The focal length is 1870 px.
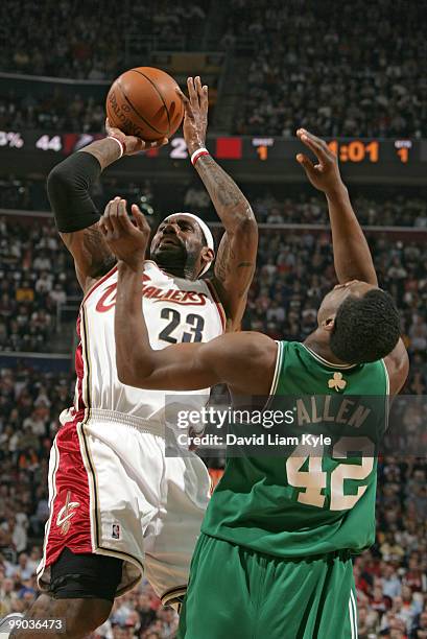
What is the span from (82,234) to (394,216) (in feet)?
108

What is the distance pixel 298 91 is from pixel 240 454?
1437 inches

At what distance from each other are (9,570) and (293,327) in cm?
1307

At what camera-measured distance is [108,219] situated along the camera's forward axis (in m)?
5.64

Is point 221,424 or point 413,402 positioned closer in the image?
point 221,424

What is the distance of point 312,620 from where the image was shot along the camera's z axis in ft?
17.9

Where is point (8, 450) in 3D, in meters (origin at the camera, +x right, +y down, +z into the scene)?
(-3.15, 2.02, 28.80)

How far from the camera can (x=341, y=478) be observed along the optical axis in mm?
5672

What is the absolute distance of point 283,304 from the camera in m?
35.5

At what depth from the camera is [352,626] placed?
5.68 meters

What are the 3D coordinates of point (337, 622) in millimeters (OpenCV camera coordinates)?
(367, 895, 5523)

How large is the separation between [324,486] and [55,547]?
1.73m

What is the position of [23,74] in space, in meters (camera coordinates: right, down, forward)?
(-4.34, -5.60, 42.78)

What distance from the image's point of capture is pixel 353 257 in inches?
257

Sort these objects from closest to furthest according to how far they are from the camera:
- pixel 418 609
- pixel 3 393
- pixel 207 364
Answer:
pixel 207 364, pixel 418 609, pixel 3 393

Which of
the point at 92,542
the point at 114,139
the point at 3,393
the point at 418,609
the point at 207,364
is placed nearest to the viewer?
the point at 207,364

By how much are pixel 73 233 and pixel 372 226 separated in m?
32.3

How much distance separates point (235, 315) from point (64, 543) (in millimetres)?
1907

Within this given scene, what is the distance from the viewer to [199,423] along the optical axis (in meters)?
8.06

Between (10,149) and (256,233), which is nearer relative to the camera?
(256,233)

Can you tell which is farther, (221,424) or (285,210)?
(285,210)

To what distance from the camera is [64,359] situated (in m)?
34.0

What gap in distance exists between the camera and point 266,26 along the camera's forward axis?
149 feet
